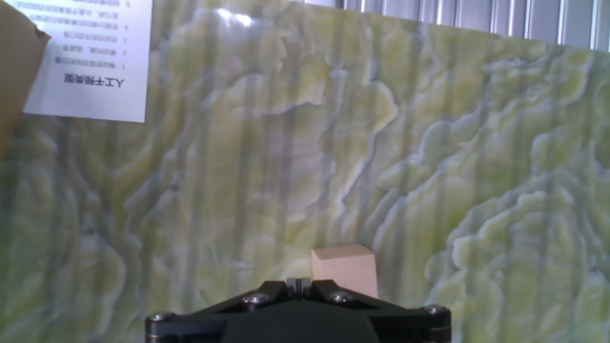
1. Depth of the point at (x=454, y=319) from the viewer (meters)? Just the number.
0.44
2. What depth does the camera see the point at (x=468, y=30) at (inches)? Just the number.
17
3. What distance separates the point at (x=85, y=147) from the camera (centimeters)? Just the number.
38
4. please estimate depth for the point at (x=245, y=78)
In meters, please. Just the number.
0.41
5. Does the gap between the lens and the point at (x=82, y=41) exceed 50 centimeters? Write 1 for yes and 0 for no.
0
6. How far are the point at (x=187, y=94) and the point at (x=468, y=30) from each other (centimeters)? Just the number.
29
